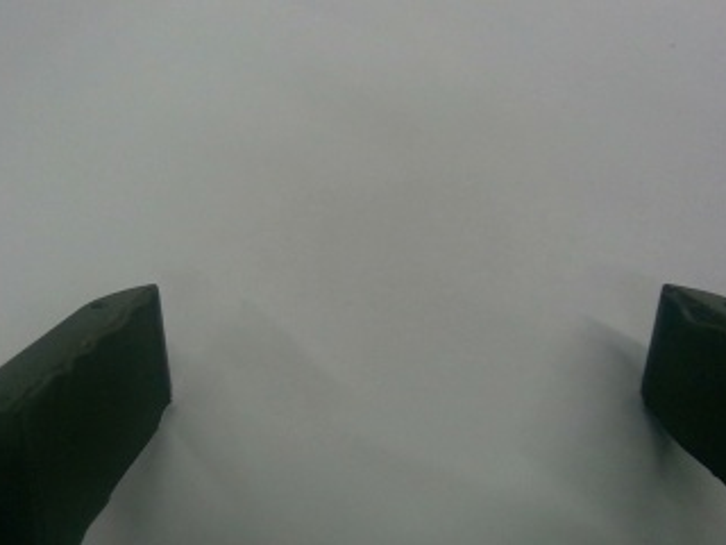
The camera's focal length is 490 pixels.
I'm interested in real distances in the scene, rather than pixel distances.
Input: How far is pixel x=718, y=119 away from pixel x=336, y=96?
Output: 10 cm.
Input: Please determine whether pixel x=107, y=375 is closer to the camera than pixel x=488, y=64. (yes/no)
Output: Yes.
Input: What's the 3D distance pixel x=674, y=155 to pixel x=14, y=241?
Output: 16 cm.
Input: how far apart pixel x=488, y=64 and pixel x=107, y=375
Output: 12 cm.
